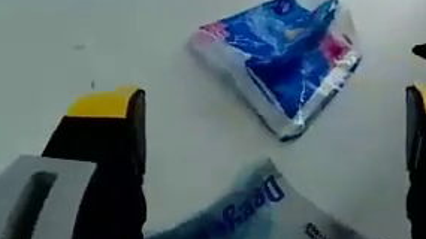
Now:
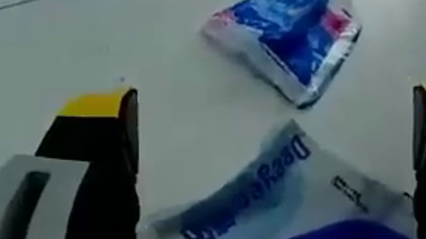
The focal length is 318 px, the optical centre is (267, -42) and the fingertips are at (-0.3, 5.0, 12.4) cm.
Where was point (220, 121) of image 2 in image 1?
[193, 147]
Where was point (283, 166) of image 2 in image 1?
[252, 207]
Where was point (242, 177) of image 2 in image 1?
[206, 214]
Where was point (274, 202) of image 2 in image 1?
out of view
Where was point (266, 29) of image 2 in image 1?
[256, 51]
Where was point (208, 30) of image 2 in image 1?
[195, 44]
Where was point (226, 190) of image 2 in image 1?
[186, 227]
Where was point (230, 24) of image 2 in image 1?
[219, 40]
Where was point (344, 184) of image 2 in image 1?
[317, 232]
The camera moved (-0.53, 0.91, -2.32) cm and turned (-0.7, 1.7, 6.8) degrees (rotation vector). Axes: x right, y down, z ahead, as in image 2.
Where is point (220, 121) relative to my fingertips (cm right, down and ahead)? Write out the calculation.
Same point in image 1: (193, 147)
Lens distortion: too large to triangulate
Depth ≈ 18.4 cm
Right of the camera ≈ -3.0 cm
Down from the camera ≈ 10.5 cm
Offset = (right, down, depth) - fingertips = (-3.0, 10.5, 18.4) - (-0.3, 5.0, 12.4) = (-2.7, 5.5, 6.0) cm
Between the fingers? no
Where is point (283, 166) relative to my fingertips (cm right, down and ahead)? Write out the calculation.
Same point in image 1: (252, 207)
Lens distortion: too large to triangulate
Depth ≈ 14.6 cm
Right of the camera ≈ 0.9 cm
Down from the camera ≈ 11.3 cm
Offset = (right, down, depth) - fingertips = (0.9, 11.3, 14.6) - (-0.3, 5.0, 12.4) = (1.2, 6.3, 2.2) cm
Between the fingers? no
